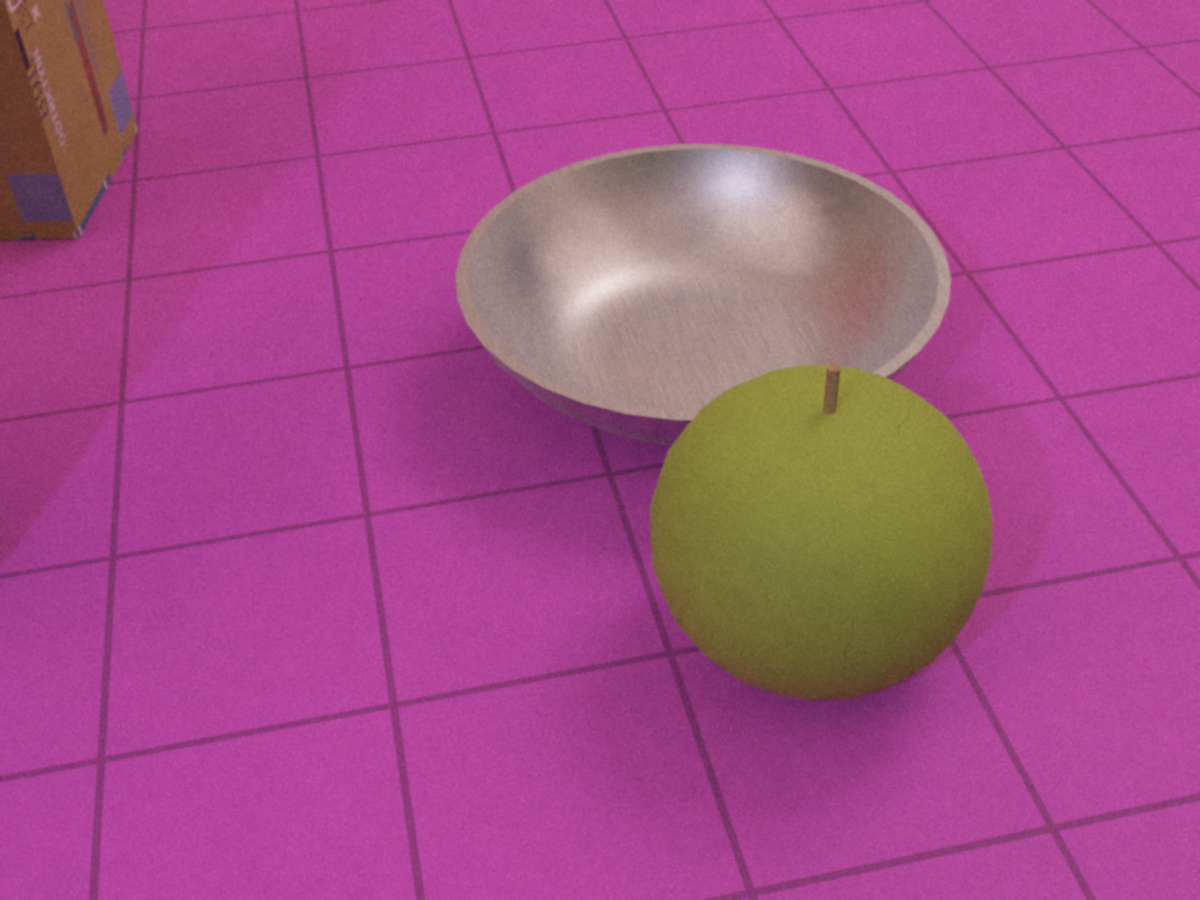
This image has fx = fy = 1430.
Compared with the bowl at pixel (x=695, y=280), is the spot at (x=841, y=715) closer to the camera?
(a) Yes (b) No
-> a
How distant is the bowl at pixel (x=695, y=280) from the spot at (x=935, y=480)?
(a) 15.8 cm (b) 24.5 cm (c) 59.3 cm (d) 38.1 cm
-> a
So how far is the spot at (x=717, y=440) from the spot at (x=932, y=668)?
(a) 4.7 cm (b) 18.6 cm (c) 7.4 cm (d) 11.8 cm
-> c
Does the spot at (x=616, y=47) fall at a range of less than 100 cm from the camera?
(a) No (b) Yes
-> b
Is it the case that the spot at (x=829, y=264) lies farther from the camera than the spot at (x=717, y=440)?
(a) Yes (b) No
-> a
In this picture, how far from the camera is the spot at (x=932, y=668)?
(a) 17.8 cm (b) 30.2 cm (c) 10.5 cm
-> b
Which is nearer in depth, the spot at (x=935, y=480) or the spot at (x=87, y=355)?
(a) the spot at (x=87, y=355) (b) the spot at (x=935, y=480)
-> b
Please estimate how far the spot at (x=841, y=715) lies from the spot at (x=87, y=355).
(a) 2.4 cm (b) 5.1 cm (c) 23.2 cm (d) 10.9 cm
-> c
